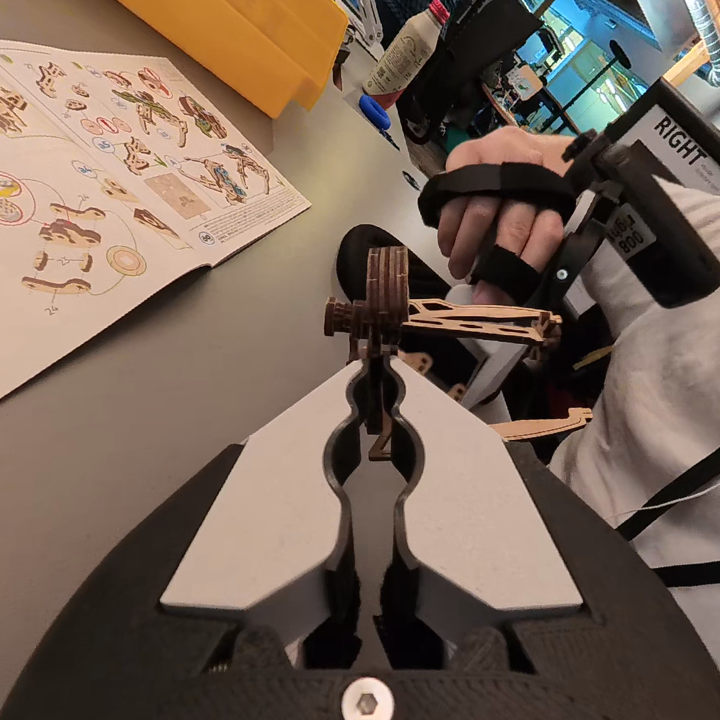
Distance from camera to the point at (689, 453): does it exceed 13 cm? Yep.
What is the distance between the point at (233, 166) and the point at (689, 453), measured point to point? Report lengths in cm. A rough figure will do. 40 cm.
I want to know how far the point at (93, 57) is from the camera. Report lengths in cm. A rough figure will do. 29 cm.
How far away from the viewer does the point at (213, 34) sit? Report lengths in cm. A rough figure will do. 37 cm.
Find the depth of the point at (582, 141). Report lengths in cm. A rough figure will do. 30 cm.
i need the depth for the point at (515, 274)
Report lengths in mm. 259 mm.
